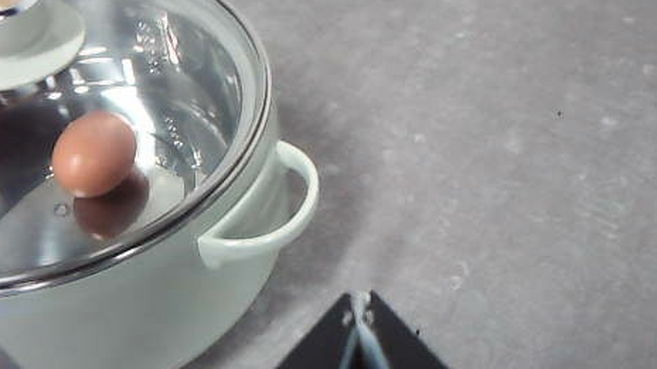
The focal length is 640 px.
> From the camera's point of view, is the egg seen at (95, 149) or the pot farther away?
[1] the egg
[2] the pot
1
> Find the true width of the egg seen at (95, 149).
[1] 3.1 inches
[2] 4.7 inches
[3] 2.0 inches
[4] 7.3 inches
3
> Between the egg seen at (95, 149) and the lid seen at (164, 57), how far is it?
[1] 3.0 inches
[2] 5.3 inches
1
